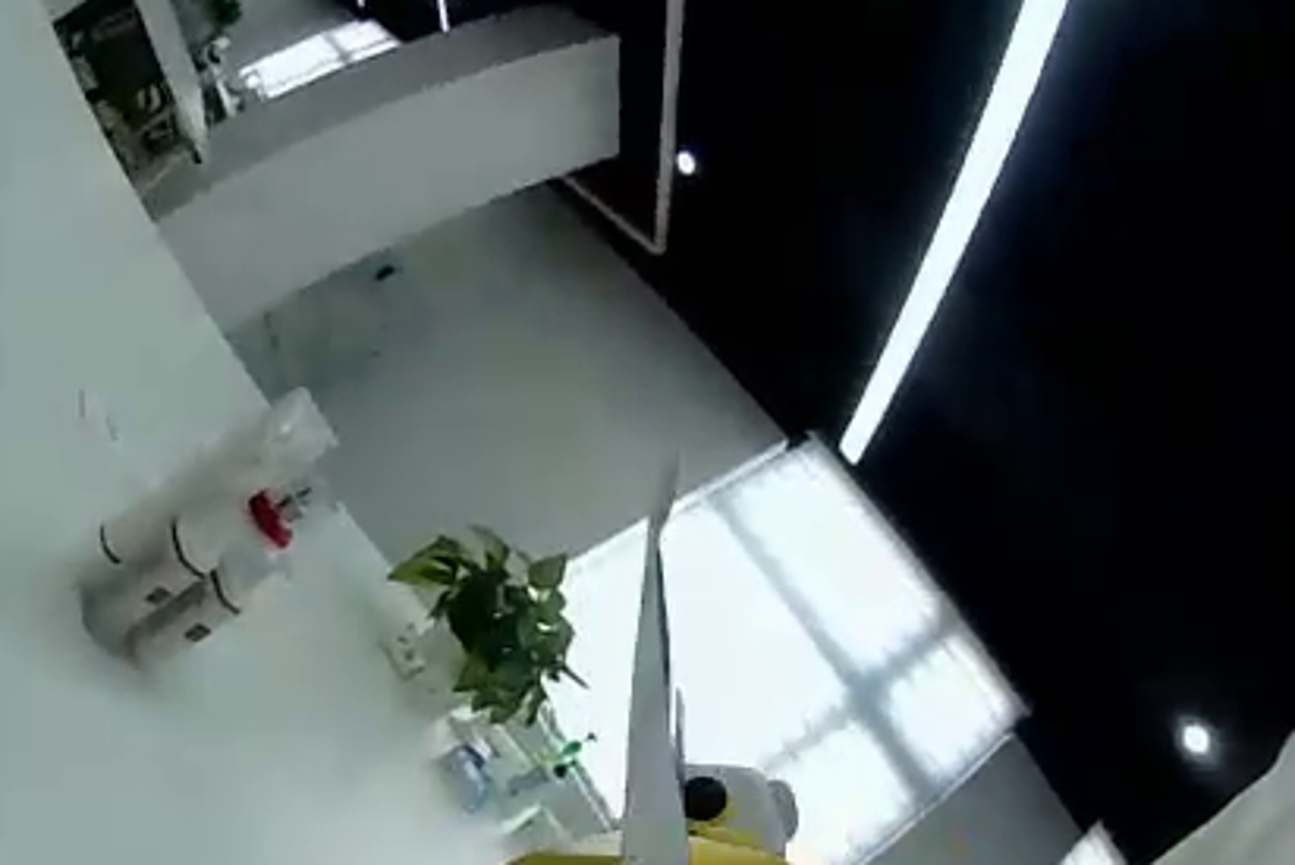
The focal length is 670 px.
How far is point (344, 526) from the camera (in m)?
1.38
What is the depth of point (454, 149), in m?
2.40
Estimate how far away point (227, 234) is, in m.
2.08
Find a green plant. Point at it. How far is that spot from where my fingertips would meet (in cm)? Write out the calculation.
Where the fingertips would meet: pixel (630, 790), depth ≈ 12.4 cm
Green plant: pixel (498, 602), depth ≈ 114.6 cm
Ahead = object depth - fingertip depth = 114.6 - 12.4 = 102.2 cm
Right of the fingertips ≈ -25.2 cm
Down from the fingertips ≈ 7.0 cm
Straight-line distance = sqrt(ahead^2 + right^2 + down^2) = sqrt(102.2^2 + (-25.2)^2 + 7.0^2) = 105.5 cm
